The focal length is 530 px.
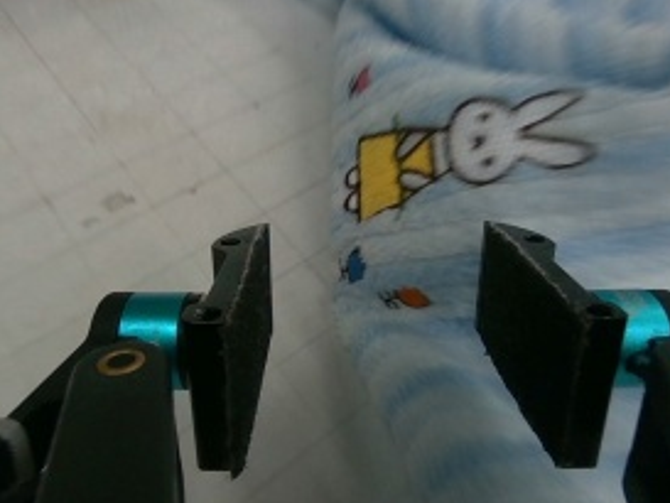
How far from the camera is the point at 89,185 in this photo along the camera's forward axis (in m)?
0.15

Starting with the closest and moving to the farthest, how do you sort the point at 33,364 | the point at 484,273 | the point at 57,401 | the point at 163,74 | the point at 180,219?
the point at 57,401 < the point at 484,273 < the point at 33,364 < the point at 180,219 < the point at 163,74

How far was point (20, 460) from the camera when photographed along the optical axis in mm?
61

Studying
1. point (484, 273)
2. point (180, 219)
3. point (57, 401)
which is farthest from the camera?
point (180, 219)

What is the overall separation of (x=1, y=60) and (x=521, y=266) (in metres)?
0.18

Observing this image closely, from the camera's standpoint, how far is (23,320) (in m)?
0.13

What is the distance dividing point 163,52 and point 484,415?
0.16 metres

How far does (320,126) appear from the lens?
6.86 inches

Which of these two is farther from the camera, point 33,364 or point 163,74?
point 163,74

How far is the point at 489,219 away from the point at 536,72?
0.04 meters

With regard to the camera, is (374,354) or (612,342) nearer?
(612,342)

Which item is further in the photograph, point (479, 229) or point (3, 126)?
point (3, 126)

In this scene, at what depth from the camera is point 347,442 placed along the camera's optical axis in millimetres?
118

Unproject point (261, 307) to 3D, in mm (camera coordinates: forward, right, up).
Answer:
(95, -13, -10)

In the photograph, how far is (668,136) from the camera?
0.10m

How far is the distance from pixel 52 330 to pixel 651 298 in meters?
0.12

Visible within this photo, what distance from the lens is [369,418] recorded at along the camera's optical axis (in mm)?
122

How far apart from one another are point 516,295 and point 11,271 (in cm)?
12.2

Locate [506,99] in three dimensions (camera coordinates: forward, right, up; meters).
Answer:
(0.115, 0.037, 0.033)

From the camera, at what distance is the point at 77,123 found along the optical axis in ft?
0.54

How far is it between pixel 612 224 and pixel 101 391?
0.323 feet

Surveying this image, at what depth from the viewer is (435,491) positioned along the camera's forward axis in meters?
0.11

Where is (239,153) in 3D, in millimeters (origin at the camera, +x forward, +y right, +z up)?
(163, -29, 30)
